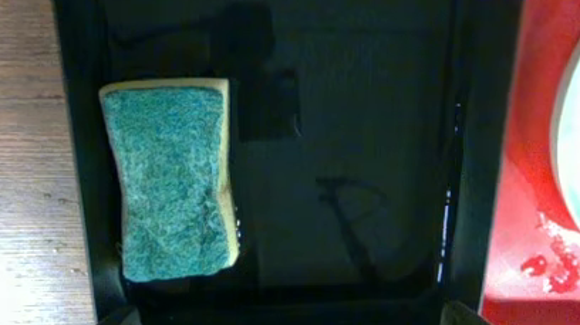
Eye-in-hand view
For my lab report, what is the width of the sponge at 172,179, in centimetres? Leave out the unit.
5
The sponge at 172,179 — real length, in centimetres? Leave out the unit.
9
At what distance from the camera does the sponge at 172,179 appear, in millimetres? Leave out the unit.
205
